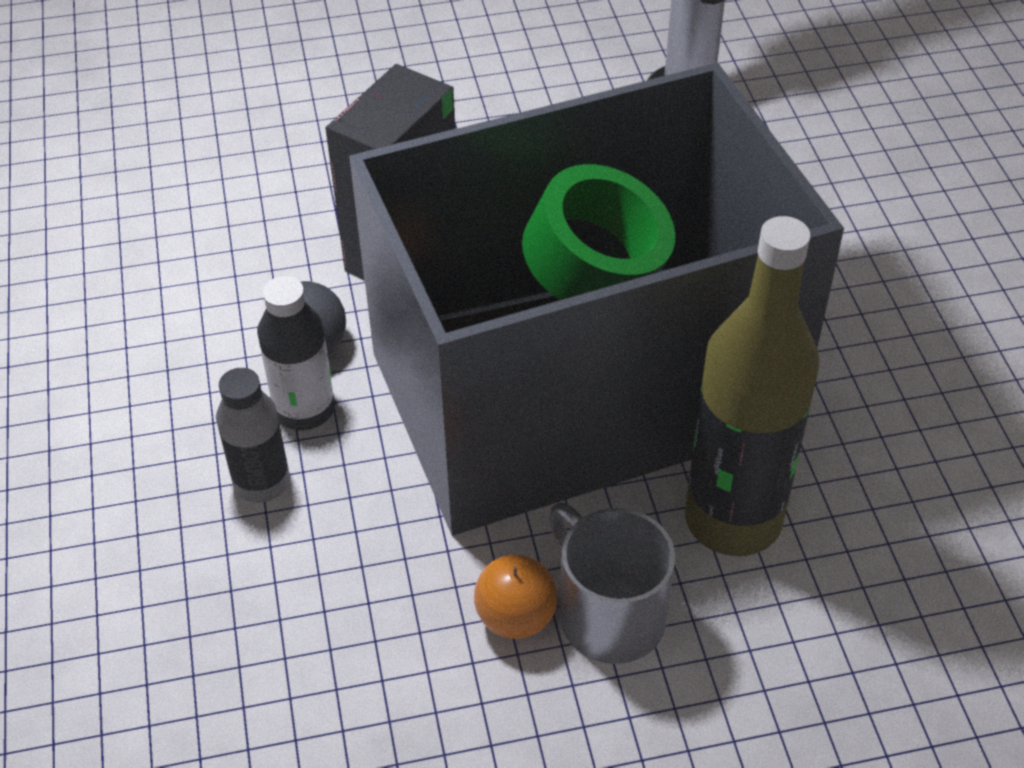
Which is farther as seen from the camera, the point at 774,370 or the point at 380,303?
the point at 380,303

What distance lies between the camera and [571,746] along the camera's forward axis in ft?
3.34

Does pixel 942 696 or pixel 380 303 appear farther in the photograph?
pixel 380 303

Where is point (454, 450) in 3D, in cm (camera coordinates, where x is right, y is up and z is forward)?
(-4.1, -4.7, 105.4)

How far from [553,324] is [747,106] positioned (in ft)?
0.85

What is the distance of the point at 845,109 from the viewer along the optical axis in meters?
1.46

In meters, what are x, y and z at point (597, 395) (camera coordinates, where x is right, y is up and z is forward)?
(0.062, -0.008, 1.069)

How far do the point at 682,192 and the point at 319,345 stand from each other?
332 mm

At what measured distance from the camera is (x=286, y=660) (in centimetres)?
106.4

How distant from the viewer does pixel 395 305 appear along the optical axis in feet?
3.54

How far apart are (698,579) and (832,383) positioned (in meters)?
0.23

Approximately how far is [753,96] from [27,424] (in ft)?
2.49

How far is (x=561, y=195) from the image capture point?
1.09 m

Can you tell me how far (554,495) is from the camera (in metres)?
1.14

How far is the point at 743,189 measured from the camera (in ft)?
3.79

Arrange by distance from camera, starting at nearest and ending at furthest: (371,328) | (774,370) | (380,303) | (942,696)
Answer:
(774,370) → (942,696) → (380,303) → (371,328)

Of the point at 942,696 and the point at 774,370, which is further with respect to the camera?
the point at 942,696

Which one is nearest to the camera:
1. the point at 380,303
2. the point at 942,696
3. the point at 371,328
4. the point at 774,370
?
the point at 774,370

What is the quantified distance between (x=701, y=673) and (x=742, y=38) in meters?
0.75

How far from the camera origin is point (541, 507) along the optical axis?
1149 mm

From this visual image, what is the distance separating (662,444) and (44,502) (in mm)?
485

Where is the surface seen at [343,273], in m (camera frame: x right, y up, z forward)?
(-0.150, 0.098, 1.316)

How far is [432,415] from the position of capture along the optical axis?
106.2 centimetres
